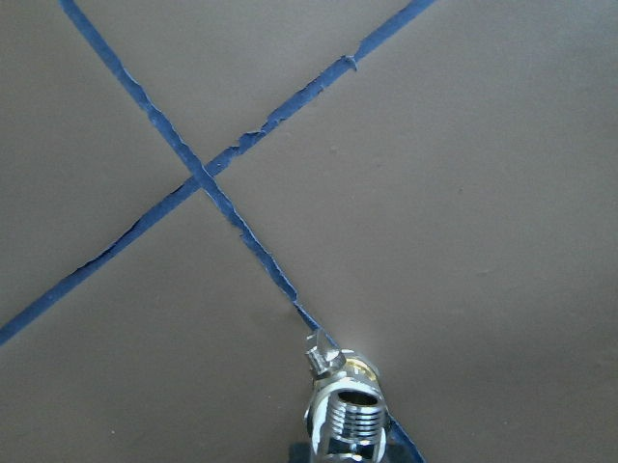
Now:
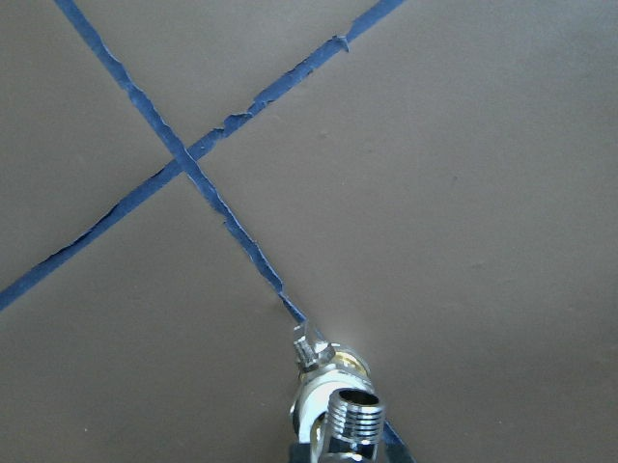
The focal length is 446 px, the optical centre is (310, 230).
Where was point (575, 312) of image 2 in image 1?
[578, 317]
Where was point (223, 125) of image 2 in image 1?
[238, 143]
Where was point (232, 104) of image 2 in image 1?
[246, 123]
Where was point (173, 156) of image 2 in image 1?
[191, 173]
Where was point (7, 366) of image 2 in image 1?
[38, 373]
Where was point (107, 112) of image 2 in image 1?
[128, 132]
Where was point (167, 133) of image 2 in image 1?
[185, 151]
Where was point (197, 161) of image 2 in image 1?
[214, 177]
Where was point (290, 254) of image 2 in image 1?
[303, 264]
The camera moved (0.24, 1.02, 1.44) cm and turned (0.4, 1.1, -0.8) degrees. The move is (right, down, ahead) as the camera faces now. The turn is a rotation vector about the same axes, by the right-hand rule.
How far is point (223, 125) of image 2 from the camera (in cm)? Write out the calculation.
Match in image 1: (238, 143)
Lens distortion: small
With the camera's turn undone = (238, 143) rotated by (-0.4, -1.1, 0.8) degrees = (230, 145)
Shift in y = 145 - 125 = 20 px
Pixels from centre = 145 - 230 = -85 px
Depth = (focal length * move down - pixels from centre * move ahead) / shift = (446 * 1.02 - (-85) * 1.44) / 20 = (454.92 - (-122.4)) / 20 = 577.32 / 20 = 28.9 cm
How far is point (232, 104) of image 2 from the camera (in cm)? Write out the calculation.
Match in image 1: (246, 123)
Lens distortion: small
With the camera's turn undone = (246, 123) rotated by (-0.4, -1.1, 0.8) degrees = (239, 125)
Shift in y = 125 - 104 = 21 px
Pixels from centre = 125 - 230 = -105 px
Depth = (focal length * move down - pixels from centre * move ahead) / shift = (446 * 1.02 - (-105) * 1.44) / 21 = (454.92 - (-151.2)) / 21 = 606.12 / 21 = 28.9 cm
